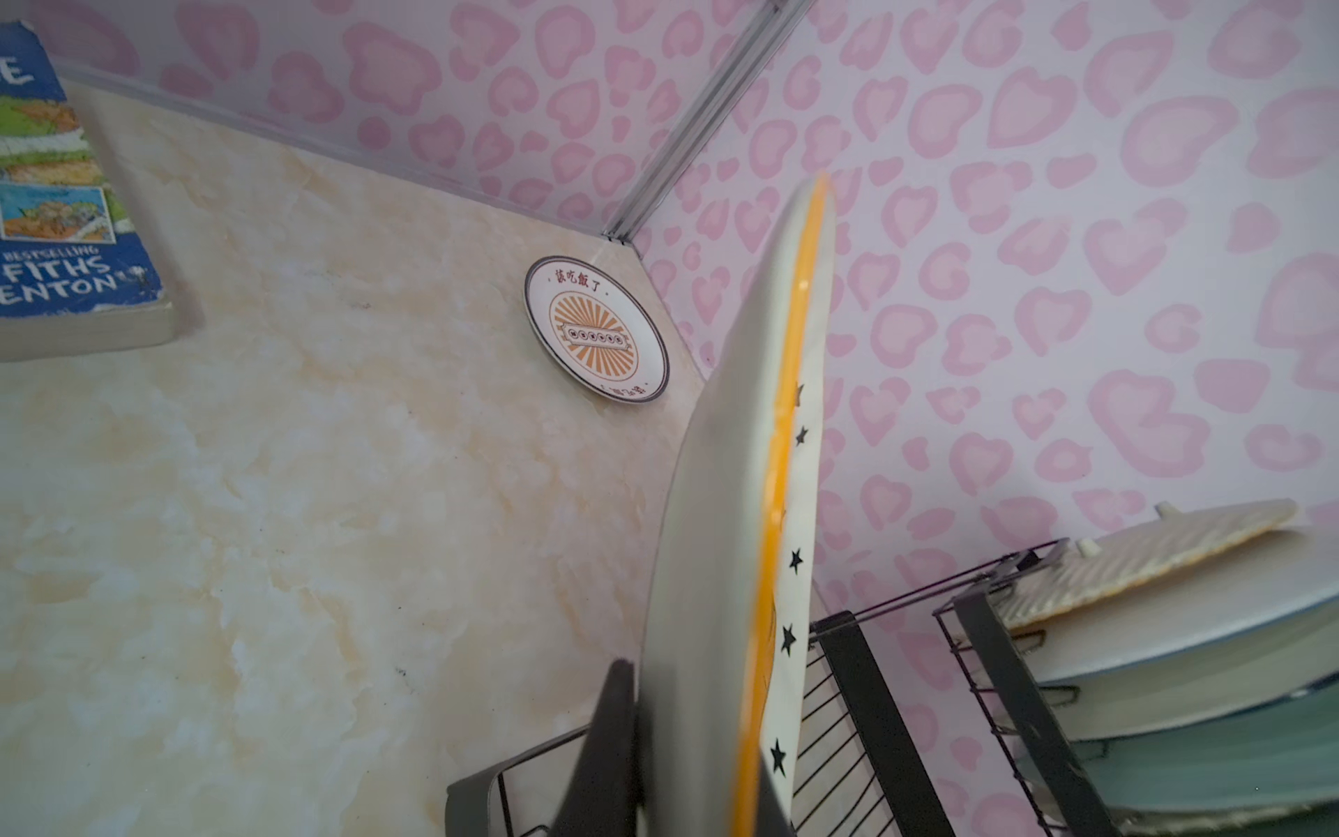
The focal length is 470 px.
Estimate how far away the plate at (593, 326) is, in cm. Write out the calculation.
True span ≈ 20.0 cm
Edge pixels: (532, 266), (659, 394)
Span in the image = √((659 − 532)² + (394 − 266)²) = 180 px
Depth = focal length × true span / span in the image = 470 × 20.0 / 180 = 52.2 cm
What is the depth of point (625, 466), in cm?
48.9
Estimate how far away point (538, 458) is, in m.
0.42
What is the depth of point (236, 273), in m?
0.33
